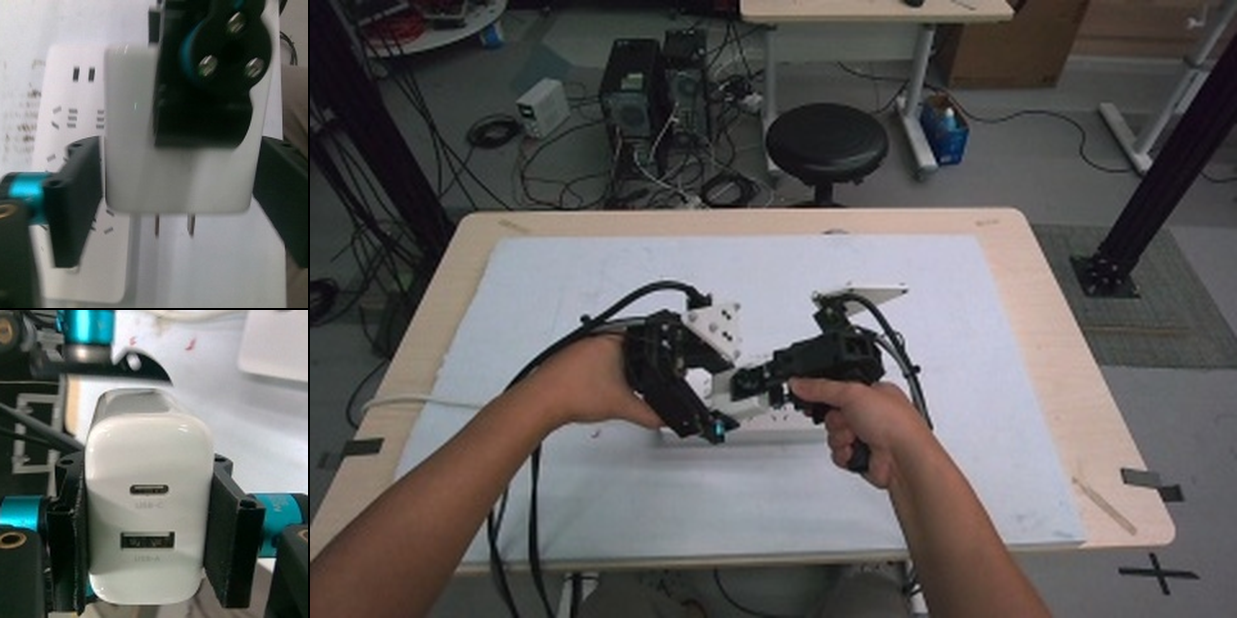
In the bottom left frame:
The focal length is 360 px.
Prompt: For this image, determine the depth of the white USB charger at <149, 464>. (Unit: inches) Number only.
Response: 3.6

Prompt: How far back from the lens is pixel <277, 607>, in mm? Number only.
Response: 79

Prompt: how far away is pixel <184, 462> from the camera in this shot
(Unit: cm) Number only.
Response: 9.3

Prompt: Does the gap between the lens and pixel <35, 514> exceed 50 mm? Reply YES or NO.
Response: YES.

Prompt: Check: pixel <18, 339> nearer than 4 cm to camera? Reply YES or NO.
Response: NO.

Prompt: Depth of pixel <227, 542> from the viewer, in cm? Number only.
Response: 8.9

